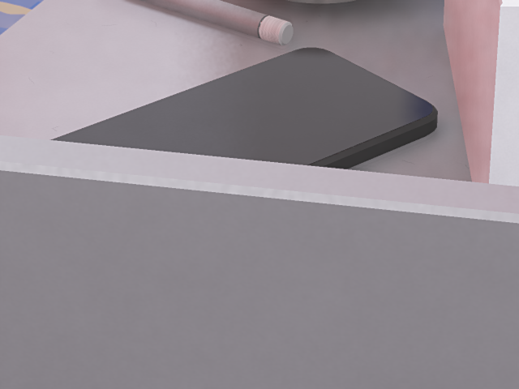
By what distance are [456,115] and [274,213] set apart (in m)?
0.465

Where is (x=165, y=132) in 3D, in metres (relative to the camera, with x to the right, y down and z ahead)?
(-0.035, -0.023, 0.746)

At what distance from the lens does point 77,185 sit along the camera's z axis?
1.056 feet

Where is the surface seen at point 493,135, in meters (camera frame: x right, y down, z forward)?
(0.076, -0.019, 0.667)

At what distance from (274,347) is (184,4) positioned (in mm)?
519

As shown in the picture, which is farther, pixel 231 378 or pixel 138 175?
pixel 231 378

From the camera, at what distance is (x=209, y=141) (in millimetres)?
741

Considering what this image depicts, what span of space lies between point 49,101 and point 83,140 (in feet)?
0.165

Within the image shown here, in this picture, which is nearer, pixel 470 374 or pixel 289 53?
pixel 470 374

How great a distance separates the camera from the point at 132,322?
34.2 centimetres

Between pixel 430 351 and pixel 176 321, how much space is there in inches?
1.67

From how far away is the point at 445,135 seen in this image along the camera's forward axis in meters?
0.762

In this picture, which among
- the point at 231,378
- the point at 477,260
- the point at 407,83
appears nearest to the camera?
the point at 477,260

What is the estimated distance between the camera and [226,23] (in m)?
0.837

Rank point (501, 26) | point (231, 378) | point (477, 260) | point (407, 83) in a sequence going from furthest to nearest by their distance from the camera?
point (407, 83)
point (501, 26)
point (231, 378)
point (477, 260)

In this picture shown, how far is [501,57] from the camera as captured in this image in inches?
25.71

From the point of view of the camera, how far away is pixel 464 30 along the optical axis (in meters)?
0.757

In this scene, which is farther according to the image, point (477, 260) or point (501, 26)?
point (501, 26)

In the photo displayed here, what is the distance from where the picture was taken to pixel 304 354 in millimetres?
339

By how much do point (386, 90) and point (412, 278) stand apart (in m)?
0.458

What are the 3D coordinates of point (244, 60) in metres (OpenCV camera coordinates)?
(-0.006, -0.054, 0.817)

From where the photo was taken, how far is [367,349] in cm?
33.5
